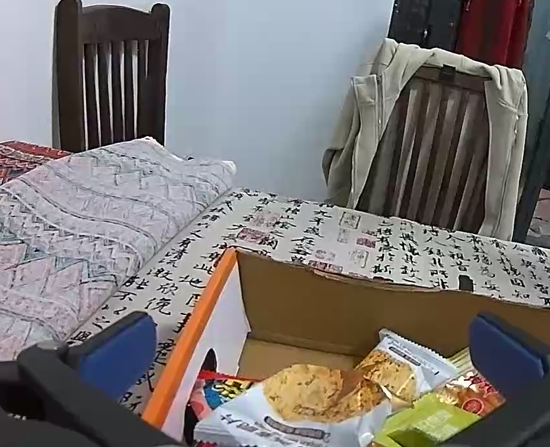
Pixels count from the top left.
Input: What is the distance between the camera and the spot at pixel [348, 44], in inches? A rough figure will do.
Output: 69 inches
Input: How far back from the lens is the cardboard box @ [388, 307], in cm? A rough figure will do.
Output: 33 centimeters
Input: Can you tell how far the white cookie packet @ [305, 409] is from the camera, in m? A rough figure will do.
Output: 0.18 meters
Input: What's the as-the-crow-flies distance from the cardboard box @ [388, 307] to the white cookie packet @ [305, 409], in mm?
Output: 171 millimeters
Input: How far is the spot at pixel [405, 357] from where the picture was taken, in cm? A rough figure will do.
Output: 30 centimeters
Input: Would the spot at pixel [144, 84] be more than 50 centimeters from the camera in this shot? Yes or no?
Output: yes
